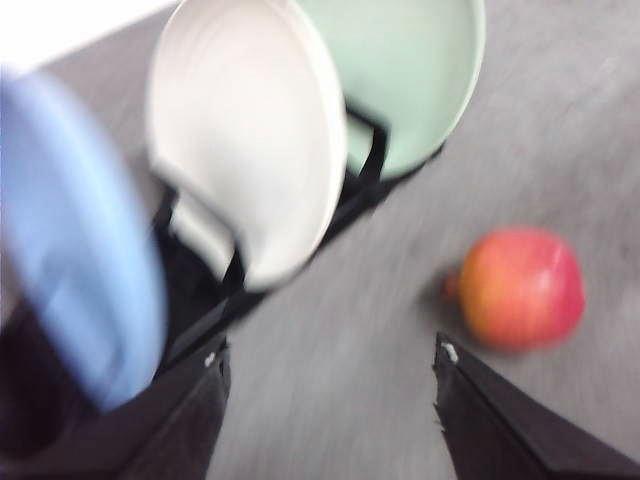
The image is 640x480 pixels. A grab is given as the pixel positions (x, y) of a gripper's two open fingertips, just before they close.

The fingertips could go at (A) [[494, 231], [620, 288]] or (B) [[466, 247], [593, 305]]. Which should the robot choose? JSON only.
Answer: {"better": "B", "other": "slips"}

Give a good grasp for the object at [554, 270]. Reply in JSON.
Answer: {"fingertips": [[457, 260], [585, 323]]}

